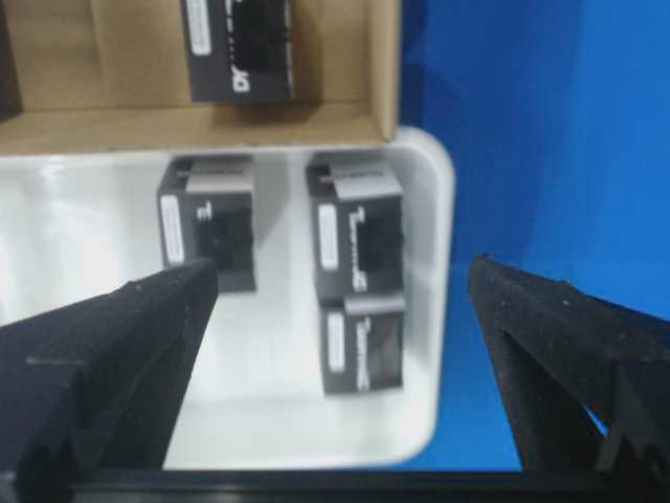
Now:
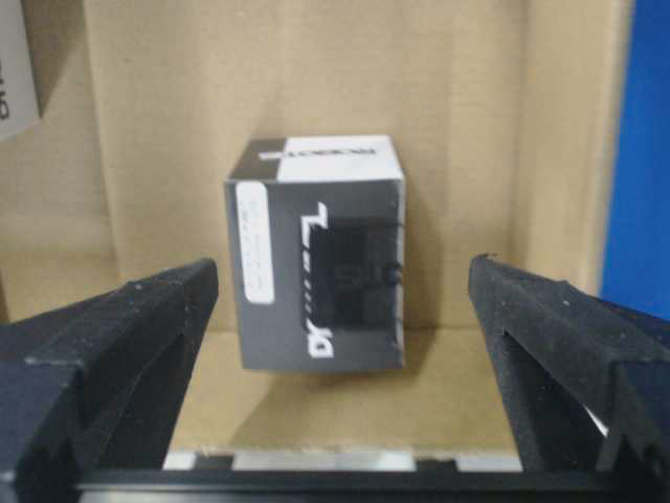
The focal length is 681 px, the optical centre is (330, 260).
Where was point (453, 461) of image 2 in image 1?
[332, 182]
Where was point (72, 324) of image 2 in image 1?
on the gripper
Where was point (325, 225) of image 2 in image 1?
[241, 0]
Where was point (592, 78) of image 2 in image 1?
out of view
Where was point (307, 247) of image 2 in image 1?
[230, 15]
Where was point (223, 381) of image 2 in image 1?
[178, 126]
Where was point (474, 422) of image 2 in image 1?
[339, 136]
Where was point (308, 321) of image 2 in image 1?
[233, 66]
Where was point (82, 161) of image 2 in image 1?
out of view
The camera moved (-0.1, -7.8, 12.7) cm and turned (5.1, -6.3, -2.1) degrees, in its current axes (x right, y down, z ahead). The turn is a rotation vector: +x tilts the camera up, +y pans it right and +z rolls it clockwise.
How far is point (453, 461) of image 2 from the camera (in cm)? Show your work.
Match in image 1: (332, 182)
Lens distortion: small
Corrected for the turn = (332, 182) rotated by (-5.1, 6.3, 2.1) degrees = (409, 244)
Disparity in y = 244 - 461 = -217 px
Pixels from centre = 244 - 260 = -16 px
Depth = (focal length * move down - pixels from centre * move ahead) / disparity = (681 * (-7.8) - (-16) * 12.7) / (-217) = (-5311.8 - (-203.2)) / (-217) = -5108.6 / (-217) = 23.5 cm
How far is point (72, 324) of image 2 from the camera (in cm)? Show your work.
Match in image 1: it moves with the camera, so can't triangulate
Depth ~ 10.4 cm
